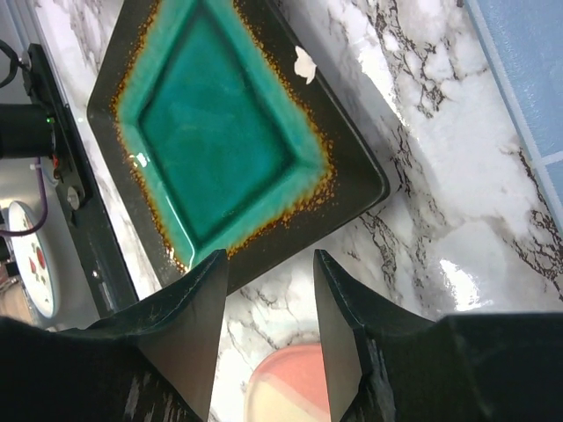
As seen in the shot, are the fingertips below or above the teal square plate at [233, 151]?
below
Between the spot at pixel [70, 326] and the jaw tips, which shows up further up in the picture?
the jaw tips
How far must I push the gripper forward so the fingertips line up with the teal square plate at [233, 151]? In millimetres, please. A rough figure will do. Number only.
87
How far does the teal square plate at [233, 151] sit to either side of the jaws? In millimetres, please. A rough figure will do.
left: 25
